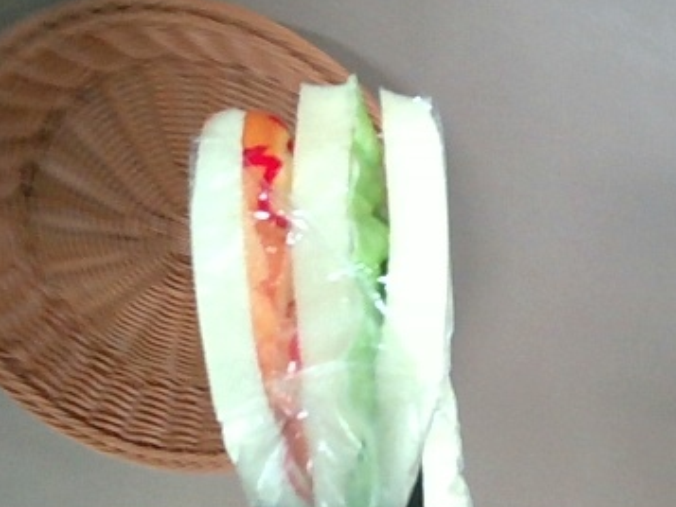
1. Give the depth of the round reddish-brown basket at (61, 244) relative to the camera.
roughly 49.8 centimetres
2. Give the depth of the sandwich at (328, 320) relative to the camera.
roughly 14.1 centimetres
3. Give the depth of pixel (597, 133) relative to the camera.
roughly 43.8 centimetres
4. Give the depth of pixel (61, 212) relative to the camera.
roughly 49.1 centimetres
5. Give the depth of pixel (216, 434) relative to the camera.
roughly 49.8 centimetres
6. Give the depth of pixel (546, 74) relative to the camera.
roughly 43.0 centimetres
